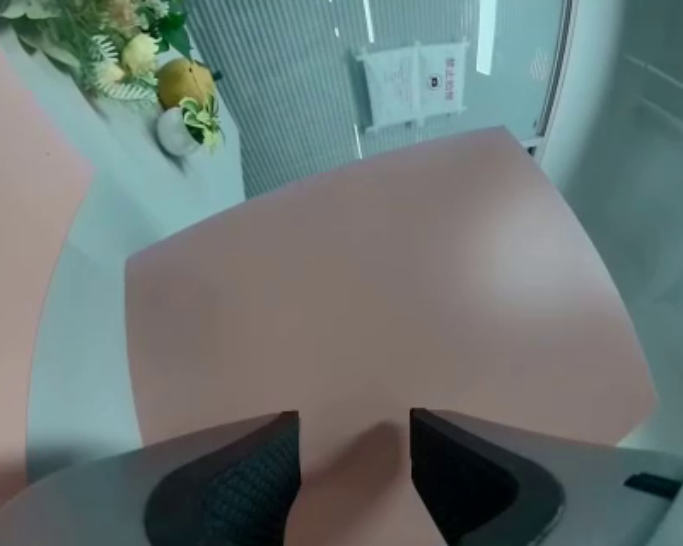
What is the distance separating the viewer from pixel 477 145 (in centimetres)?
16.6

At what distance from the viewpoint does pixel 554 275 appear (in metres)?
0.125

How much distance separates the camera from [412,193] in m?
0.157

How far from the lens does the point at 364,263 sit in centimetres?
14.4

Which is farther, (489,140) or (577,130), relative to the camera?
(577,130)

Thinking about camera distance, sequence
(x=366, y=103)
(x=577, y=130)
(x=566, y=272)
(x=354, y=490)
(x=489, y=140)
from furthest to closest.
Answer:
(x=577, y=130)
(x=366, y=103)
(x=489, y=140)
(x=566, y=272)
(x=354, y=490)

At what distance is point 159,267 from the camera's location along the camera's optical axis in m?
0.164

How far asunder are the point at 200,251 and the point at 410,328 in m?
0.142

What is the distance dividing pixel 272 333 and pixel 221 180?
0.434 meters

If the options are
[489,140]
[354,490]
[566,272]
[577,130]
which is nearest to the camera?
[354,490]

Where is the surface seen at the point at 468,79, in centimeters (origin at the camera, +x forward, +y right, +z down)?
(96.8, 57.3, -91.1)

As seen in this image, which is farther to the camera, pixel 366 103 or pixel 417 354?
pixel 366 103

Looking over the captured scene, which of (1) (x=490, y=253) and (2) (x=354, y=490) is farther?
(1) (x=490, y=253)

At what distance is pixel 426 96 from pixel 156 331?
50.40 inches

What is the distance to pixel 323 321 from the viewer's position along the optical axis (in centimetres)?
13.5

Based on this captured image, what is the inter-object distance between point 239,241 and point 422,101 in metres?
1.211

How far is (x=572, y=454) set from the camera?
0.133 feet

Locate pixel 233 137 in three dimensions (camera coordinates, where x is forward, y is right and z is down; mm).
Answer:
(656, -303, -379)

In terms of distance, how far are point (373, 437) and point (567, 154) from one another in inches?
89.43

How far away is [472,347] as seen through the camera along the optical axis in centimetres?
11.9

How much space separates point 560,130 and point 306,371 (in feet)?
6.787

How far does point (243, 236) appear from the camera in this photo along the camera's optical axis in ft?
0.534

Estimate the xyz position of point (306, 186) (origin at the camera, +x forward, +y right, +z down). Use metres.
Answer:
(0.165, -0.023, -0.057)
